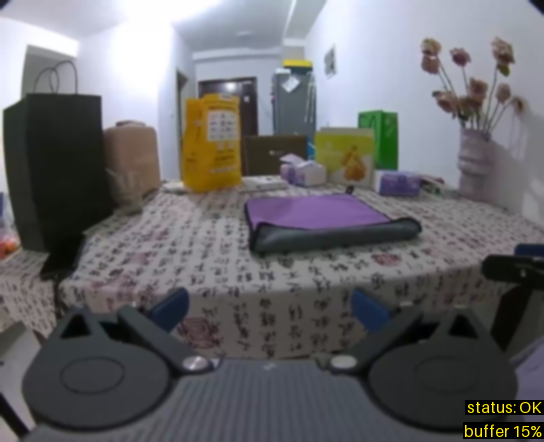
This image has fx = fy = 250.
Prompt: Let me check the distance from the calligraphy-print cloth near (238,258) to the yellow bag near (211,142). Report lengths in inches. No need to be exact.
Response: 20 inches

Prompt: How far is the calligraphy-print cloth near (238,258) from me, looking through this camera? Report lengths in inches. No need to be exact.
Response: 14 inches

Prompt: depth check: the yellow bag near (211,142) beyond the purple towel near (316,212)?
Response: yes

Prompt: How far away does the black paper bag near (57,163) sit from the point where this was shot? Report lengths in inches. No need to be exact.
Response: 15 inches

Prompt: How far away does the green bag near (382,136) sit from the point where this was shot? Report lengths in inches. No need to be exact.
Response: 32 inches

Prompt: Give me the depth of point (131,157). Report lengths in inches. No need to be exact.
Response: 25 inches

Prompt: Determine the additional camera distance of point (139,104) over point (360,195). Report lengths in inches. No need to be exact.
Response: 70 inches

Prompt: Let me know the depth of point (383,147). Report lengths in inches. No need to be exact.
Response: 32 inches

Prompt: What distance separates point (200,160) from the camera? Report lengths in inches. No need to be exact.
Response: 30 inches

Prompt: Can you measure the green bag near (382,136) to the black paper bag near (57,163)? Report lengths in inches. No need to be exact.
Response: 38 inches

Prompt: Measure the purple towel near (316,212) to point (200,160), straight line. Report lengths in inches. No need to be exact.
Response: 17 inches

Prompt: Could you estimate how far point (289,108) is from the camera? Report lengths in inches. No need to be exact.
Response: 127 inches

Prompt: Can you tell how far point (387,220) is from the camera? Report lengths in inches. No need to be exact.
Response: 19 inches

